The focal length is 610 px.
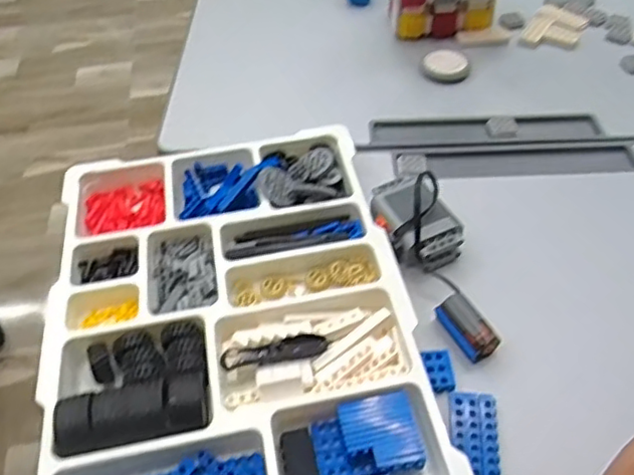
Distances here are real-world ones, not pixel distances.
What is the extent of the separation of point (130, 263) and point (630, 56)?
58.9cm

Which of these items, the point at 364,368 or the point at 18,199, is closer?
the point at 364,368

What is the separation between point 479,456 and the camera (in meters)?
0.412

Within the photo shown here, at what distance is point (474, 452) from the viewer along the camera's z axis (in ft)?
1.354

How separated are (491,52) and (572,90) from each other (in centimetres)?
11.0

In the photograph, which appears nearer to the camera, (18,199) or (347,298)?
(347,298)

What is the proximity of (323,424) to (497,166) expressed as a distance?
33.7 cm

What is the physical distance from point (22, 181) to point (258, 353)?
1.242 m

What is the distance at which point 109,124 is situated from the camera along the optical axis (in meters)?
1.630

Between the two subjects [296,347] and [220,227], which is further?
[220,227]

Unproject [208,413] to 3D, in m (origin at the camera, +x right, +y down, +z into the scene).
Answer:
(-0.073, 0.119, 0.423)

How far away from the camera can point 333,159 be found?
0.572m

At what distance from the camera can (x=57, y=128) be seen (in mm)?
1629

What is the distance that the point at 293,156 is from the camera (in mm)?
583

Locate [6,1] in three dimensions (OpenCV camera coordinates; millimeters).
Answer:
(-1073, -817, 2090)

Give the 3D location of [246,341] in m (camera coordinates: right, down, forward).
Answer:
(-0.051, 0.076, 0.454)

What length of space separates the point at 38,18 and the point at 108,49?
0.380 m

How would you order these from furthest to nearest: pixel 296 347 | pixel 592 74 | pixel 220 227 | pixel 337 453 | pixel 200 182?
pixel 592 74 > pixel 200 182 > pixel 220 227 > pixel 296 347 > pixel 337 453

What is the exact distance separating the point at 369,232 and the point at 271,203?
9.0 cm

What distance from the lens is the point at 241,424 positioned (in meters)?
0.408

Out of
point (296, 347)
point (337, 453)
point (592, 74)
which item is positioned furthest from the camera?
point (592, 74)

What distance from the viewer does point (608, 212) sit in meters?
0.607

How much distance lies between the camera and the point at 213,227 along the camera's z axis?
0.515m
